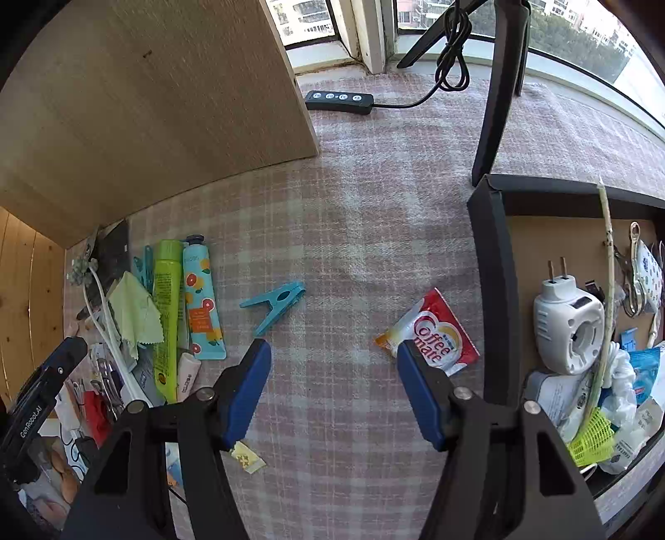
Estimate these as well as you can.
What's the range from the camera to the black tray located at (495, 291)? Measure in cm. Roughly is fine. Just the number.
Answer:
15
Camera-to-spot at pixel (387, 457) range? Measure in cm. Roughly is fine. Just the number.
Answer:
17
Of the Coffee-mate sachet and the spot at pixel (410, 119), is the latter farther from the camera? Yes or no?
Answer:
yes
